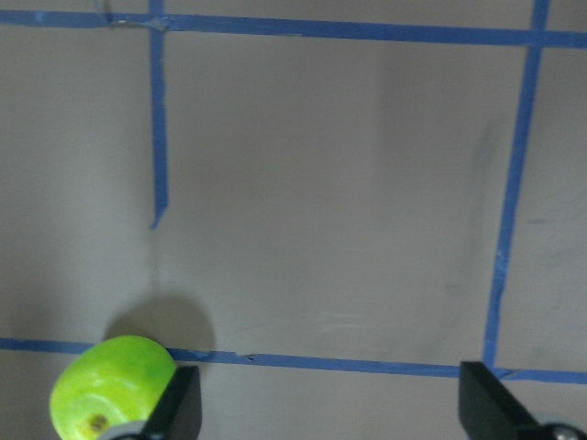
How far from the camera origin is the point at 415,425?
1.098ft

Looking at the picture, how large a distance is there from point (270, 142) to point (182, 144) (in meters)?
0.061

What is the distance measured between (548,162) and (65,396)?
1.173 feet

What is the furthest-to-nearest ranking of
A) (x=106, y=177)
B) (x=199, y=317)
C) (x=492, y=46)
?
(x=199, y=317)
(x=106, y=177)
(x=492, y=46)

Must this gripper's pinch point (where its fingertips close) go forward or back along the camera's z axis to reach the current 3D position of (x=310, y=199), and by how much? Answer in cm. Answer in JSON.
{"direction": "forward", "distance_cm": 13.7}

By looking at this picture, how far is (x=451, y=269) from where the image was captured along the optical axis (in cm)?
30.5

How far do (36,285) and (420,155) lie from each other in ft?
0.977

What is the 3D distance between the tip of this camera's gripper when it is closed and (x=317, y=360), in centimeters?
17.3

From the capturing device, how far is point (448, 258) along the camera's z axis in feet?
0.994

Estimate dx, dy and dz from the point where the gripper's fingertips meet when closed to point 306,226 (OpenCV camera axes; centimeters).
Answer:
(-0.4, -5.3, 14.2)

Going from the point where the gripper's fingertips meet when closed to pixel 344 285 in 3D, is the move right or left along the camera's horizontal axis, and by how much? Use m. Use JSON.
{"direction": "right", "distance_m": 0.024}

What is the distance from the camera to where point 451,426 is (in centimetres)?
33.4

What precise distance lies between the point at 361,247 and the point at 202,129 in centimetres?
13.8

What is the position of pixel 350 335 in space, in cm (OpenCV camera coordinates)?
(4.1, 8.6, 32.0)

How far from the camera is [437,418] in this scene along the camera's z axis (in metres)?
0.333

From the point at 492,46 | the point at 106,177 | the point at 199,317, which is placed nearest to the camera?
the point at 492,46

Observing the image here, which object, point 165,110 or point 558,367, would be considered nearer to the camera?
point 165,110

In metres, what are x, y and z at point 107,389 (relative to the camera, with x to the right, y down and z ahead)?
(-0.123, 0.111, 0.279)

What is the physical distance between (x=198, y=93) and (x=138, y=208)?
9.2 centimetres

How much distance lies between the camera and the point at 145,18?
27.6 centimetres

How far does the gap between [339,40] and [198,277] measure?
0.191 meters

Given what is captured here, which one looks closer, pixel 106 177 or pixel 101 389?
pixel 101 389

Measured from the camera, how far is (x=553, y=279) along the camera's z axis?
0.996 feet

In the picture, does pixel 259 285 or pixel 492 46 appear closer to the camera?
pixel 492 46

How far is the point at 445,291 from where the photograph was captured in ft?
1.014

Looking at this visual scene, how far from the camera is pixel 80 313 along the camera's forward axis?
32.6 cm

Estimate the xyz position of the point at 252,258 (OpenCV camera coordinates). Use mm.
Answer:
(-31, 28, 309)
